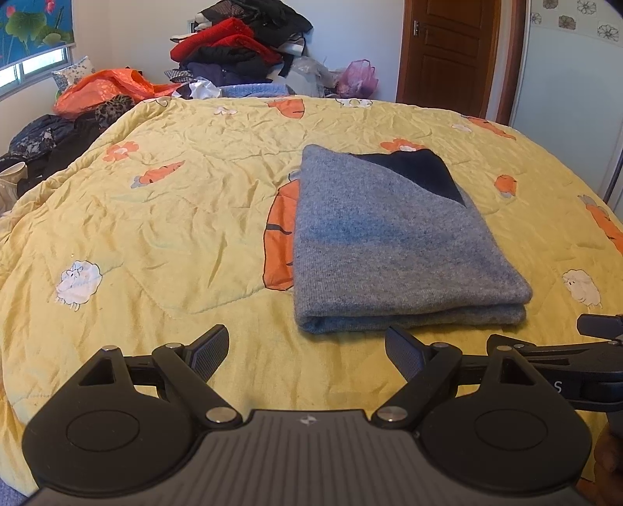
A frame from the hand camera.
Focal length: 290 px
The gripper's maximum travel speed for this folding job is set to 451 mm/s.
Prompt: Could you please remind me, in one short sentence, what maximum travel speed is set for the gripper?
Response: The gripper's maximum travel speed is set to 451 mm/s.

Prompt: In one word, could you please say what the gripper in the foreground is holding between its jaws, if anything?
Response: Nothing

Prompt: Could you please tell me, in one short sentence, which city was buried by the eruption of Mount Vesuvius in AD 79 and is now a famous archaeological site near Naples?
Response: The city was Pompeii.

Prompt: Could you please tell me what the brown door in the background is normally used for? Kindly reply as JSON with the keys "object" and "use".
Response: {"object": "brown door", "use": "entering, leaving or closing off a room"}

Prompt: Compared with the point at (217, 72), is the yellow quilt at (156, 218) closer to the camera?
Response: Yes.

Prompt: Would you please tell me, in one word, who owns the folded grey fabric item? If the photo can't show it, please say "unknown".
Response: Unknown

